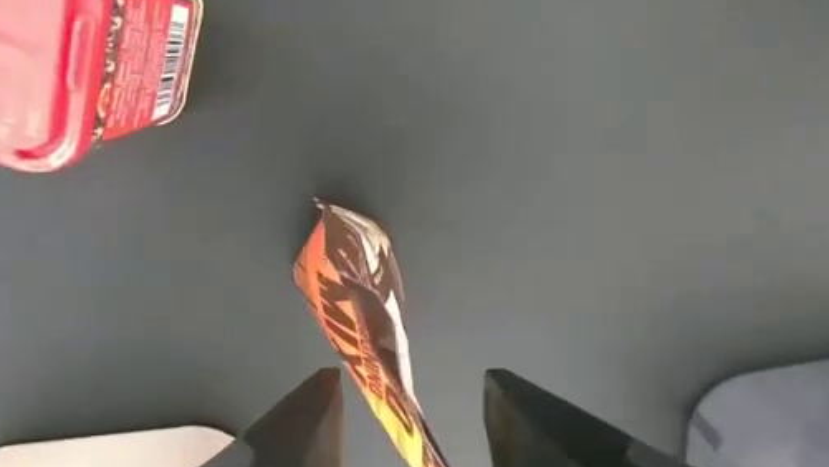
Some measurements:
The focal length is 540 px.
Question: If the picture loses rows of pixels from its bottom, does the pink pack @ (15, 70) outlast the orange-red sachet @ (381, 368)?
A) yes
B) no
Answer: A)

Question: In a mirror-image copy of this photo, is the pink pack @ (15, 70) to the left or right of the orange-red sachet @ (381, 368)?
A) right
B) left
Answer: A)

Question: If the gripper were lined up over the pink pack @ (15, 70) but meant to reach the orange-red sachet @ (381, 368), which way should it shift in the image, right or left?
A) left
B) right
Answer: B)

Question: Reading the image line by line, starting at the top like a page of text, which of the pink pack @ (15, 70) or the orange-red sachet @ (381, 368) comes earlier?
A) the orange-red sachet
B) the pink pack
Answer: B)

